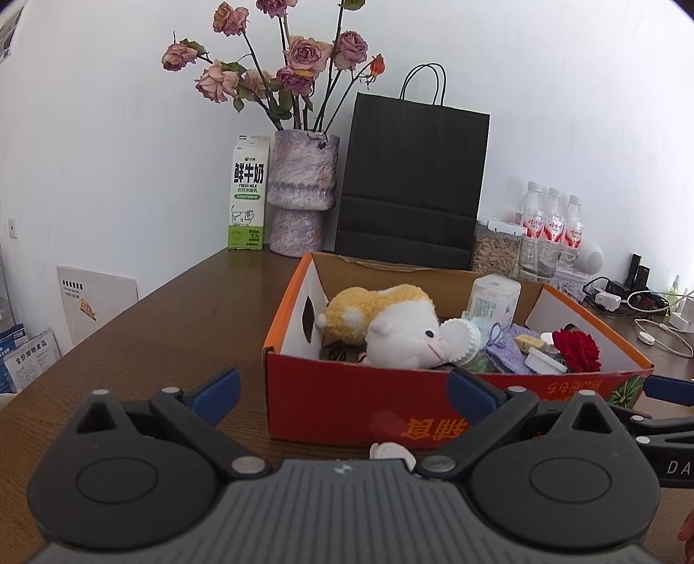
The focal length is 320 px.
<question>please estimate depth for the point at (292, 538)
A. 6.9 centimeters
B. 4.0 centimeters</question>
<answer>B</answer>
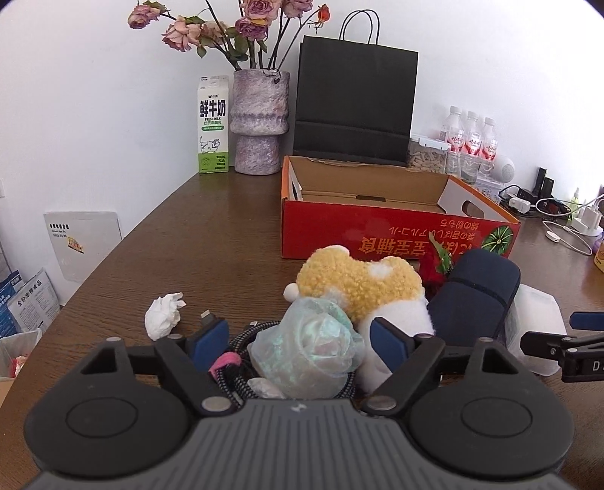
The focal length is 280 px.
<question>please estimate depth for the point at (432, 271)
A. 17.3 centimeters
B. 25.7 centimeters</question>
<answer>B</answer>
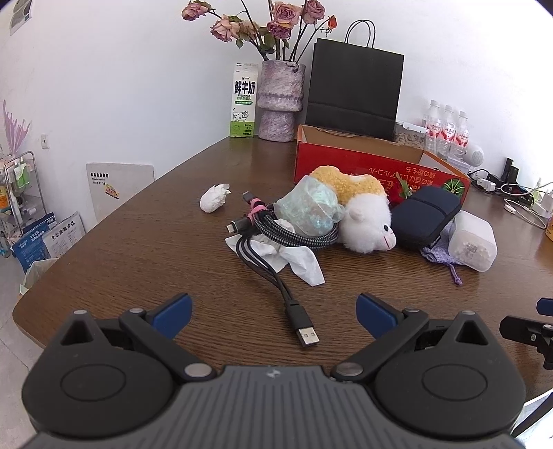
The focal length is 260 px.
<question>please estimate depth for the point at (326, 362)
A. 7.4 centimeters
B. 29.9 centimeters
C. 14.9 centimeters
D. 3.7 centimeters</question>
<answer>C</answer>
